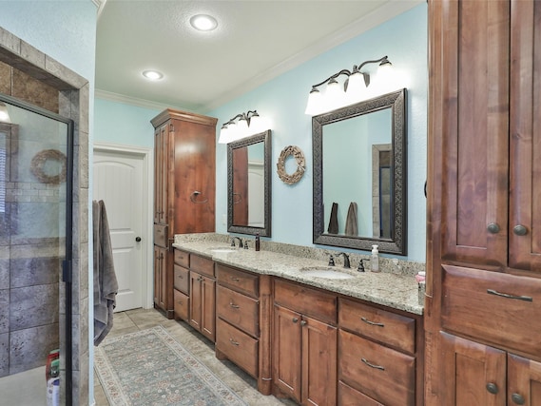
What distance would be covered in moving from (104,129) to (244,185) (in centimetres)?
194

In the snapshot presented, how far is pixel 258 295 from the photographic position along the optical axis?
7.25 feet

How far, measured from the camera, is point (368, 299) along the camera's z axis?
153 centimetres

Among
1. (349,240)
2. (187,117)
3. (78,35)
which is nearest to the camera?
(78,35)

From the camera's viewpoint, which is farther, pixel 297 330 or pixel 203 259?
pixel 203 259

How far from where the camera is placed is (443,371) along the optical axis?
125 centimetres

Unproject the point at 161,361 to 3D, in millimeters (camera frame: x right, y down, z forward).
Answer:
(-968, 1402, 2579)

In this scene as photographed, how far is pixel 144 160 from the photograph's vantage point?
3.98 meters

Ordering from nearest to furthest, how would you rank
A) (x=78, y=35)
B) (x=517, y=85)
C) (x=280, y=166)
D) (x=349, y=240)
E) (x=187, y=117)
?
(x=517, y=85)
(x=78, y=35)
(x=349, y=240)
(x=280, y=166)
(x=187, y=117)

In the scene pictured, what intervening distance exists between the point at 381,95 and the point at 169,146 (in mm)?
2500

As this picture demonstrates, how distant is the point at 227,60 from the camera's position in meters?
2.84

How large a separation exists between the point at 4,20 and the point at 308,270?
2.21m

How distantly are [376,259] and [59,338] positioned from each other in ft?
6.99

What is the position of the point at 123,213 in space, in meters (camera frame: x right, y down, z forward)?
(-1.95, 0.14, 3.84)

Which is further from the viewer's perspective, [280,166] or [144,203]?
[144,203]

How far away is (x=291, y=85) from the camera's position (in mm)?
2860

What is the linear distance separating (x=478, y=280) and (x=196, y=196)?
10.4ft

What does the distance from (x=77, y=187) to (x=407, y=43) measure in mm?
2292

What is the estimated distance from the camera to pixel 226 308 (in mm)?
2545

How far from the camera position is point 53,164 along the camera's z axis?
69.5 inches

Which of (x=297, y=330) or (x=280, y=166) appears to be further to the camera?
(x=280, y=166)

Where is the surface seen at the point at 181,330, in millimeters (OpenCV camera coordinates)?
(-1003, 1425, 3278)

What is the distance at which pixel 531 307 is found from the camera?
1058 millimetres
